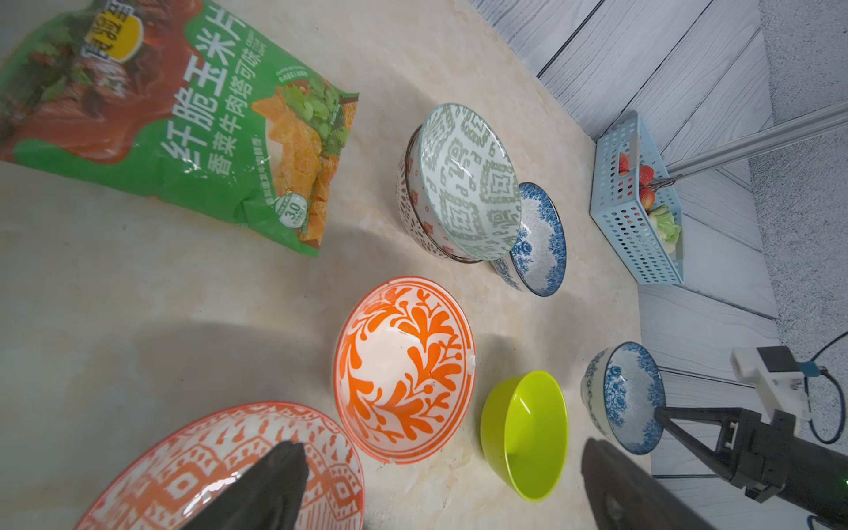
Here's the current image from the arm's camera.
Question: how much further forward from the fingertips to the orange-patterned bowl at 404,352
Report lengths in mm. Number only.
Answer: 129

Question: Where does the green snack packet at 154,102 sit relative to the end effector, in its frame, along all three axes, in mm? Number only. Count right and down and forward as positive.
Answer: (-134, -94, 102)

Question: Is the fingertip distance to the blue bowl at 531,269 shorter than 500 millimeters?
Answer: Yes.

Question: how far left or right do the fingers have to go to be in line with the orange-patterned bowl at 404,352
Report lengths in mm. Number only. Use signs: + is right.
Answer: -22

